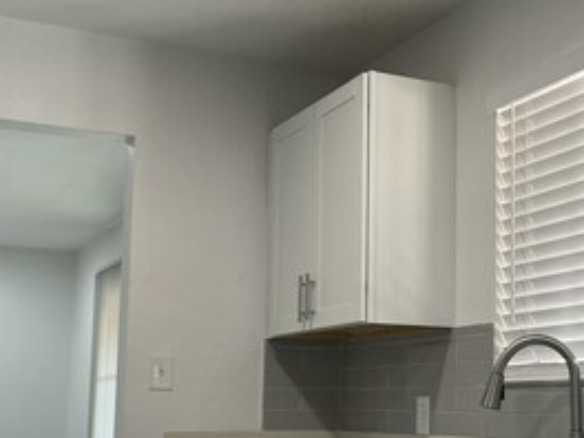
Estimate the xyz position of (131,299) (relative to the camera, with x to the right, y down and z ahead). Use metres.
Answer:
(-0.53, 0.27, 3.49)

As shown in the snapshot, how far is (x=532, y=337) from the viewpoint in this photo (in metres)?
2.43

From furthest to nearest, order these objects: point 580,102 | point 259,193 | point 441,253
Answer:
point 259,193 > point 441,253 > point 580,102

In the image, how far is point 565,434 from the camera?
8.28ft

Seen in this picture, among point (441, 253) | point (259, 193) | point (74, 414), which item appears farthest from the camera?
point (74, 414)

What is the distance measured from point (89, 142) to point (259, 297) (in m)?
1.64

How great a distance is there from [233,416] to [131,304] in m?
0.53

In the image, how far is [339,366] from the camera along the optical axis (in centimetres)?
375

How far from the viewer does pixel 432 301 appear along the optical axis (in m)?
3.07

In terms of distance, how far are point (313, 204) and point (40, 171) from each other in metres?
2.73

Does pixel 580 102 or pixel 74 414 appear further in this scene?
pixel 74 414

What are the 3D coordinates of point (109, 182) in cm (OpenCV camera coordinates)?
(-101, -20, 588)

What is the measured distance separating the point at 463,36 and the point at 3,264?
5.80m

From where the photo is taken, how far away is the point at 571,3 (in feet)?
8.82

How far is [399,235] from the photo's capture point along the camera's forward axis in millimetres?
3059

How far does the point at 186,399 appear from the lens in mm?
3517

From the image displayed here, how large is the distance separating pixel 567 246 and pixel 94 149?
3.05 m

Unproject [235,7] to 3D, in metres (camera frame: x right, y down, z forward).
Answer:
(-0.17, -0.66, 3.33)

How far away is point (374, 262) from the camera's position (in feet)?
9.93

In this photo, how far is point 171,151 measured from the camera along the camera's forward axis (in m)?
3.64

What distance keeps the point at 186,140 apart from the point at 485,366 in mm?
1388

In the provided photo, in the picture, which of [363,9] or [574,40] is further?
[363,9]

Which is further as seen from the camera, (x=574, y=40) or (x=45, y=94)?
(x=45, y=94)
